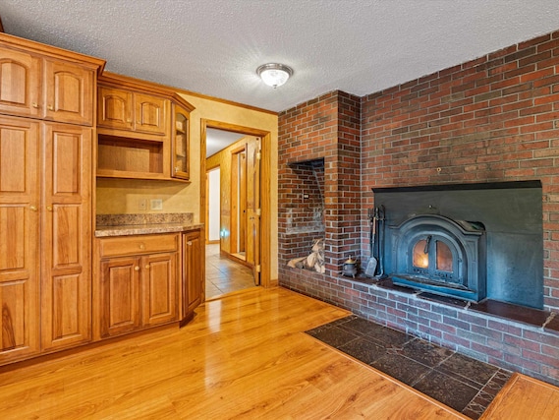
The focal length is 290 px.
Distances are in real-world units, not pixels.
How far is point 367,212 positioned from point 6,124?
3.20 metres

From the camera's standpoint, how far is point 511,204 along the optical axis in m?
2.24

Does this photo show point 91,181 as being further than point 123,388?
Yes

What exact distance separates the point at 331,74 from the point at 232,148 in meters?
3.47

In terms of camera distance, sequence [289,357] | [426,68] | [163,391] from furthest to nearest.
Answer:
[426,68] → [289,357] → [163,391]

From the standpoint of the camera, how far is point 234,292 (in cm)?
375

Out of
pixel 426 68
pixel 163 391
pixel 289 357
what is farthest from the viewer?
pixel 426 68

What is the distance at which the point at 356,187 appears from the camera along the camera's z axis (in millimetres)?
3393

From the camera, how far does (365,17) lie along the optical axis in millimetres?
1950

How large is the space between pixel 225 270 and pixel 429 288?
3398mm

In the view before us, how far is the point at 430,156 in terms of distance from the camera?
2.78 metres

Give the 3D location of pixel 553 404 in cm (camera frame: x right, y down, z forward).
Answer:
(157, 111, 159)

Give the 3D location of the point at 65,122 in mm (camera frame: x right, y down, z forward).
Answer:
(-1544, -633, 2163)

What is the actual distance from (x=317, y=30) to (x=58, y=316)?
9.13 feet

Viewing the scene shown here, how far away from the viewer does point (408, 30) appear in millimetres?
2092

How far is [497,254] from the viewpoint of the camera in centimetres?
232

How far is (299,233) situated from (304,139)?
4.22ft

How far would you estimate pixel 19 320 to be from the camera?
2008 mm

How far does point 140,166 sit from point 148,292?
4.32 feet

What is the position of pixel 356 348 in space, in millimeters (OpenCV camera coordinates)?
(608, 1091, 2260)

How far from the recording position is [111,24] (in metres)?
2.11

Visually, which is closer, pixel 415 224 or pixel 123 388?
pixel 123 388

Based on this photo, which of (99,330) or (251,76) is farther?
(251,76)
